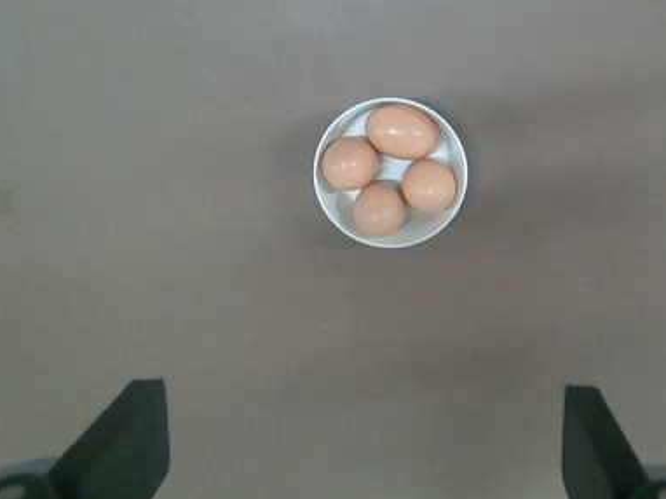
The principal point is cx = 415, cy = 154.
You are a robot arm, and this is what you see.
Express the location of the egg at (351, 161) relative to the camera as a 3D vector in cm, with the axes being x right, y down, z forward. Answer: -4.9, 0.5, 51.7
